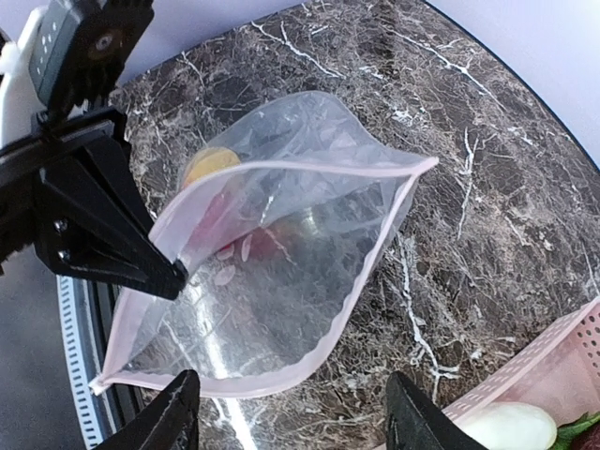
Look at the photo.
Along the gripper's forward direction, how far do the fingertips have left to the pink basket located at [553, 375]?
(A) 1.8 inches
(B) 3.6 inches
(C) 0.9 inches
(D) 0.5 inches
(B) 3.6 inches

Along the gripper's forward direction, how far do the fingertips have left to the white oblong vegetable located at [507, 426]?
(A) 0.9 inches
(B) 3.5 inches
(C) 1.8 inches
(C) 1.8 inches

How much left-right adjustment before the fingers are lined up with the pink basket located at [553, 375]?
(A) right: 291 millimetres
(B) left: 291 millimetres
(A) right: 291 millimetres

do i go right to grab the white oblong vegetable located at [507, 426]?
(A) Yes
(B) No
(A) Yes

